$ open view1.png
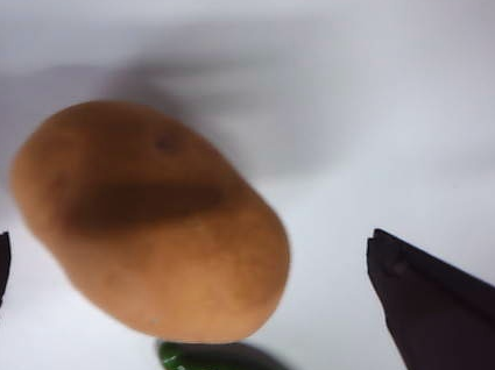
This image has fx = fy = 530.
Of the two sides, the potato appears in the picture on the left.
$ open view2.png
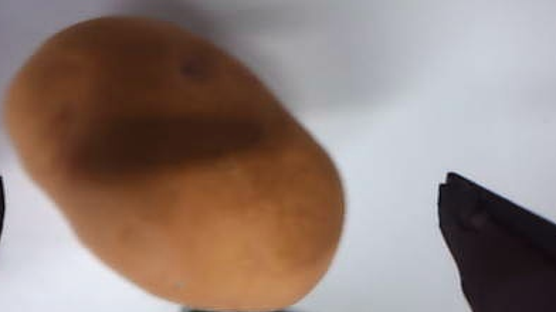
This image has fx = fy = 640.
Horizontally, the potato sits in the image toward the left.
